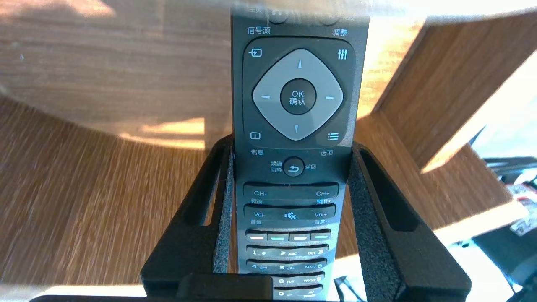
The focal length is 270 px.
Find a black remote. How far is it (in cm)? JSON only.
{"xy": [299, 53], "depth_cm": 9.3}
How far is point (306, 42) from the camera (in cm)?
9.3
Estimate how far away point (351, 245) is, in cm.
16.7
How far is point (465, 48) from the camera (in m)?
0.15
